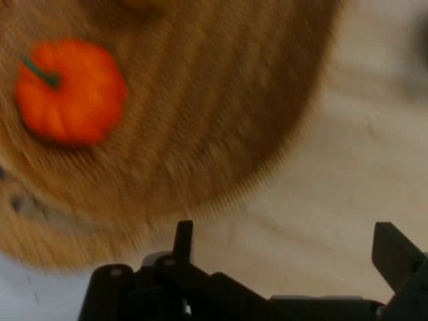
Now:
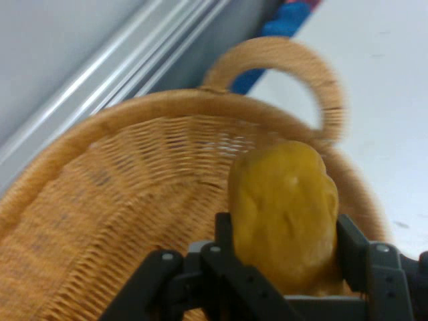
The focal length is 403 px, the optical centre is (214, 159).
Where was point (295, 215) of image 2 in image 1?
out of view
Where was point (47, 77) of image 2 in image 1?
out of view
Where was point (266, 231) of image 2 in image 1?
out of view
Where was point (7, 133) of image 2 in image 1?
out of view
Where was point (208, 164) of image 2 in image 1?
out of view
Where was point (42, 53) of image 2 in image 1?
out of view
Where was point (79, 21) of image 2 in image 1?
out of view
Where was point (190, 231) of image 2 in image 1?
out of view
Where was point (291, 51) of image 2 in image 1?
out of view
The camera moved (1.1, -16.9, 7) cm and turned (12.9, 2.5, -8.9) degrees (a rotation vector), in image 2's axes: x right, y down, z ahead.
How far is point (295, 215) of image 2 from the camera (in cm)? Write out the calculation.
Same point in image 1: out of view, so can't triangulate
Depth ≈ 15.3 cm
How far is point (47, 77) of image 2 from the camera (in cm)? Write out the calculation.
Same point in image 1: out of view, so can't triangulate
Depth ≈ 44.2 cm
